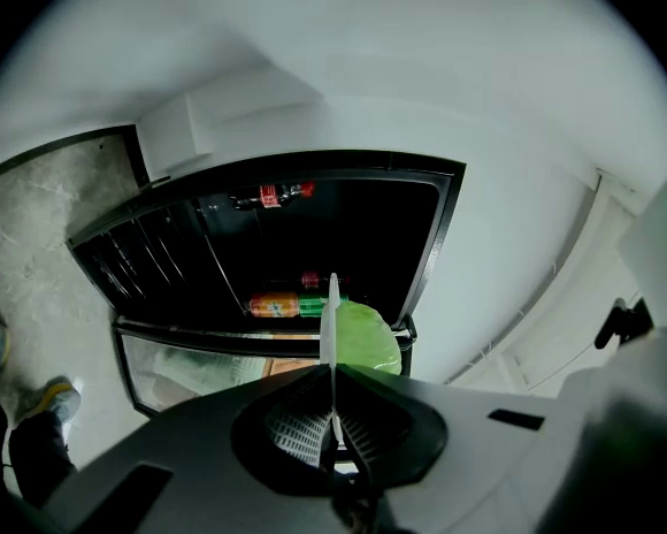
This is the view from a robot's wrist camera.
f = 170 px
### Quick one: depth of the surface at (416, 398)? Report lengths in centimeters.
5.5 centimeters

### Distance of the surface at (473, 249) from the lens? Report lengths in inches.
9.5 inches

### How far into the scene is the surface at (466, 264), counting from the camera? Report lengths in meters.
0.257 meters

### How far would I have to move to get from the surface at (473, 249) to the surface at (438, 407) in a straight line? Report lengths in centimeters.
28.3 centimeters

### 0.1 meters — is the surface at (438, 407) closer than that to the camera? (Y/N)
Y

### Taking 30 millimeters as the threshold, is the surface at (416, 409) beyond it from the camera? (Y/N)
Y

